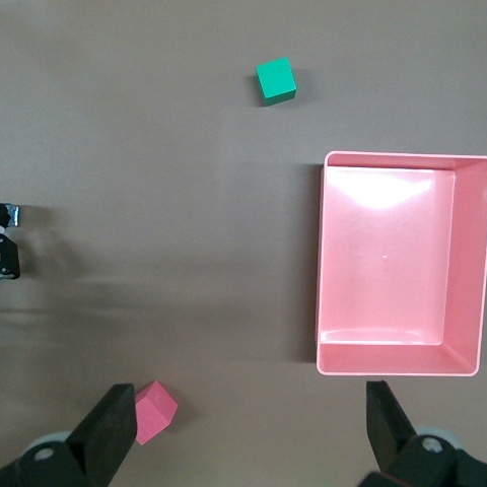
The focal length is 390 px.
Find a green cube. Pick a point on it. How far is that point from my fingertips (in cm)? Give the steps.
Where the fingertips would meet: at (251, 388), depth ~ 16.4 cm
Green cube: at (276, 78), depth ~ 58.3 cm
Forward = object depth - fingertip depth = 58.3 - 16.4 = 41.9 cm
Right of the fingertips ~ 0.9 cm
Down from the fingertips ~ -30.8 cm
Distance = sqrt(forward**2 + right**2 + down**2) = sqrt(41.9**2 + 0.9**2 + (-30.8)**2) = 52.0 cm
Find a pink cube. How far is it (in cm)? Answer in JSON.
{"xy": [156, 406], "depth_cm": 61.5}
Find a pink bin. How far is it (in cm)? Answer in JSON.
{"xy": [407, 217], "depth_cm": 65.1}
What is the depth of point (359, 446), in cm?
69.3
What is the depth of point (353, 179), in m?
0.64
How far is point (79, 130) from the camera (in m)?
0.62
